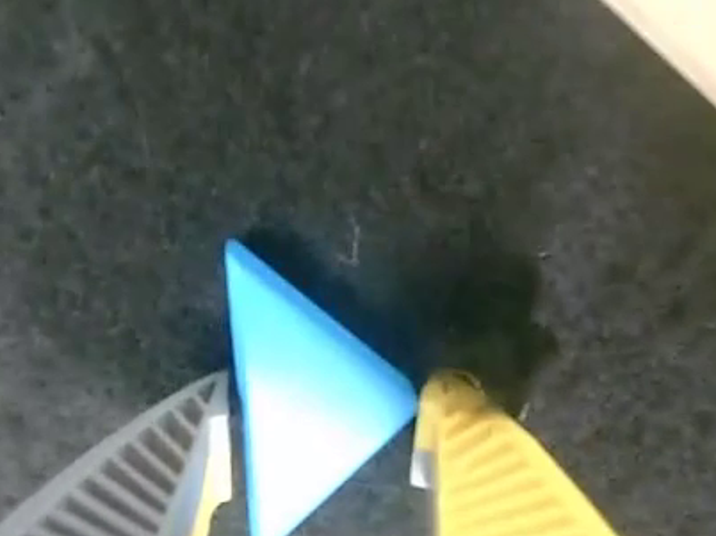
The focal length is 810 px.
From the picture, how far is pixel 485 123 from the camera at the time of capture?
7.2cm

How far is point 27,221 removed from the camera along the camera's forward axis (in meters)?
0.069

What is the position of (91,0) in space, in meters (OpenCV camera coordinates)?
(-0.021, -0.021, 0.062)

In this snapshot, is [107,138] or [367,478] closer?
[107,138]

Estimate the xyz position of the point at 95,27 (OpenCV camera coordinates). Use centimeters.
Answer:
(-2.1, -1.9, 6.3)

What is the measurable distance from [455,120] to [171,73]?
0.024 meters

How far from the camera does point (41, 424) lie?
7.8cm

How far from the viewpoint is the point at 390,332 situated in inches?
3.11

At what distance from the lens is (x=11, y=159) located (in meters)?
0.067

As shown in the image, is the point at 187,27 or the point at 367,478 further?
the point at 367,478

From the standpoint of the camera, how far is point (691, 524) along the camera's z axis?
9.4 cm

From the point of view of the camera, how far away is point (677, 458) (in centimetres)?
9.0

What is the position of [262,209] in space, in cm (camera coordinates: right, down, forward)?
(-0.8, -0.5, 7.2)

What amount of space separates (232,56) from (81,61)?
0.040 feet

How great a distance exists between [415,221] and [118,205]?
2.7 centimetres

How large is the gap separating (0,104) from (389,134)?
33 millimetres

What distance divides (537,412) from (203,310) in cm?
3.6

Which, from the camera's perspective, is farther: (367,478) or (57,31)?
(367,478)

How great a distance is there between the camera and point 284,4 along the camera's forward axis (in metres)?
0.065

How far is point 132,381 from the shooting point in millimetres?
77

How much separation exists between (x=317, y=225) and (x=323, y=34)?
0.017 metres
